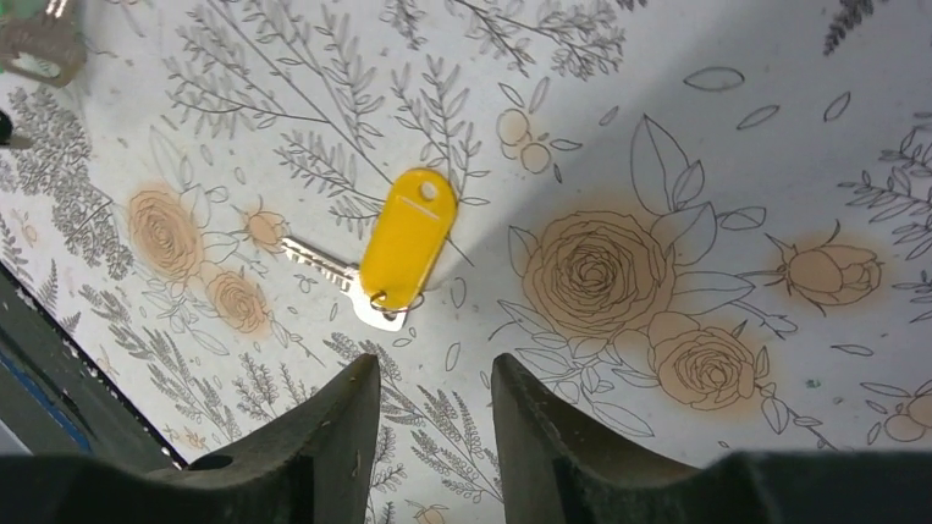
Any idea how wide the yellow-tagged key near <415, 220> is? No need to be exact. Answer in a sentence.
I'd estimate 2 cm.
